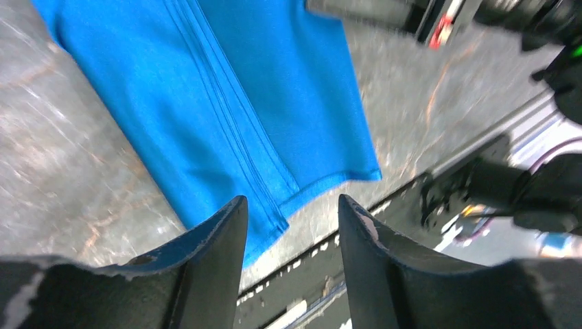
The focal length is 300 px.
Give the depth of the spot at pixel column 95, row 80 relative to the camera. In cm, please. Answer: About 16.2 cm from the camera.
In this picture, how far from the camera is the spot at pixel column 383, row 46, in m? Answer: I'd say 0.276 m.
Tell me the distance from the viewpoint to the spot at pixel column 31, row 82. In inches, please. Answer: The camera is 6.0 in from the spot at pixel column 31, row 82.
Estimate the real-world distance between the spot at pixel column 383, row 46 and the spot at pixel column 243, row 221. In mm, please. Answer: Roughly 226 mm in a straight line.
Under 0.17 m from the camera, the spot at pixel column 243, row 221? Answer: yes
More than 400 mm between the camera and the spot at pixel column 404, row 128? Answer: no
